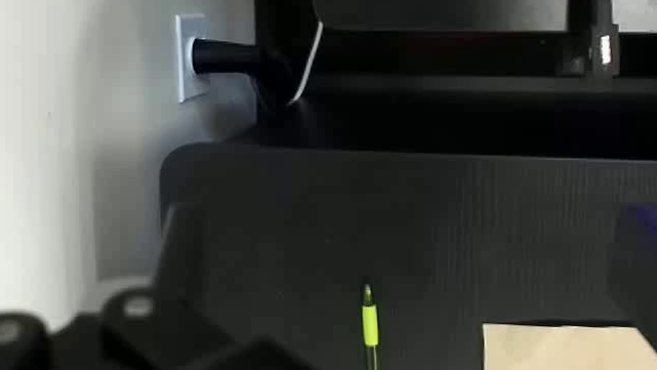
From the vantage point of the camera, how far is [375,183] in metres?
0.587

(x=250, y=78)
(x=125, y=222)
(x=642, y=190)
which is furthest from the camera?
(x=250, y=78)

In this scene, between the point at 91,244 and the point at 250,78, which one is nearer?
the point at 91,244

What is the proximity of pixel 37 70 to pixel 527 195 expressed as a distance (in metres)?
0.406

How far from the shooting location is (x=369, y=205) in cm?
59.2

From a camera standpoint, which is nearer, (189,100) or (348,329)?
(348,329)

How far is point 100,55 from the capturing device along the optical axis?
27.90 inches

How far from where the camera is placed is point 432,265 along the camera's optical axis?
599 mm

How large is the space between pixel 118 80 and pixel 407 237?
0.343 m

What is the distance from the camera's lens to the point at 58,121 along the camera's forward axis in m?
0.645

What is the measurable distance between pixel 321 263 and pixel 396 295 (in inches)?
2.52

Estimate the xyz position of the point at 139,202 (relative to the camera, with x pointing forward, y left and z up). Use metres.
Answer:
(0.806, 0.206, -0.019)

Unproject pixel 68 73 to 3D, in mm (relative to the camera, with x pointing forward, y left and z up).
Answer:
(654, 234, 100)

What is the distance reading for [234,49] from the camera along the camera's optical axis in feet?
3.235

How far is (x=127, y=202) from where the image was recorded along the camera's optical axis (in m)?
0.780

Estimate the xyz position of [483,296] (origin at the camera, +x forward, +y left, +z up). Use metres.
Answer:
(0.600, -0.118, -0.086)

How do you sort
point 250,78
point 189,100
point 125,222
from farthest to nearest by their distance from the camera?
point 250,78 > point 189,100 > point 125,222

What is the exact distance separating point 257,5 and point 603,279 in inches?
28.20

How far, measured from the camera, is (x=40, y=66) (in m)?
0.613

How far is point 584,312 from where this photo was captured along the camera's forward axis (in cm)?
59.5

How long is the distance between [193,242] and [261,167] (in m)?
0.448

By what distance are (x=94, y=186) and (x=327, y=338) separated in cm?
27.1

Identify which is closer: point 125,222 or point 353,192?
point 353,192
